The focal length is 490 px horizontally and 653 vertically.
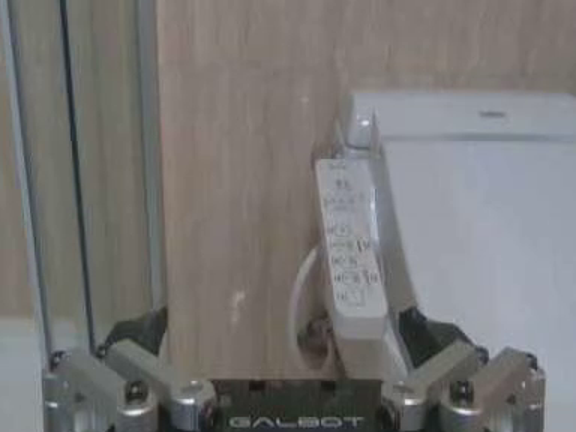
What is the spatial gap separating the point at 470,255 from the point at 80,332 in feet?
1.54

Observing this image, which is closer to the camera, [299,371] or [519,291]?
[519,291]

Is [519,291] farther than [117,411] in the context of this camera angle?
Yes

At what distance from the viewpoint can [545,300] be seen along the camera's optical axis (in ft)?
1.81

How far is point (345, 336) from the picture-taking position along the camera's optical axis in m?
0.54

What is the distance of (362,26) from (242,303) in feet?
1.58

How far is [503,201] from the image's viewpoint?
2.112 ft

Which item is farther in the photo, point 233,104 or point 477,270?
point 233,104

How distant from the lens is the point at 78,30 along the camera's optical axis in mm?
574

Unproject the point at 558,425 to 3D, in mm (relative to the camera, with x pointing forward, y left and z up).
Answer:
(436, -231, -134)

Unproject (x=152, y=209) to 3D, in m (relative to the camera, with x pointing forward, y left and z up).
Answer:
(0.887, 0.252, 0.010)

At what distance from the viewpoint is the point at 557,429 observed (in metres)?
0.43

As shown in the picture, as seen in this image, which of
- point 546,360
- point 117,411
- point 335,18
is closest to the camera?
point 117,411

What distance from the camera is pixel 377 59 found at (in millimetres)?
944

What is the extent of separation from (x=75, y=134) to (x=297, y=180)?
0.51 meters

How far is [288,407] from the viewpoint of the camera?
0.13 m

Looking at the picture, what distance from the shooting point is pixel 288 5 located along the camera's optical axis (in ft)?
2.96

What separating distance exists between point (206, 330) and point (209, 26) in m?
0.47

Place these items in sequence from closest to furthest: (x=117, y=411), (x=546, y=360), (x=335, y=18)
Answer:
(x=117, y=411) < (x=546, y=360) < (x=335, y=18)

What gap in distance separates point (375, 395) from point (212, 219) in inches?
33.91

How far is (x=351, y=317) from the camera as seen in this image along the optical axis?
0.54m

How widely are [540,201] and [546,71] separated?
1.333ft

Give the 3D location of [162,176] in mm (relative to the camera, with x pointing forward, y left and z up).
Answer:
(911, 240, 57)
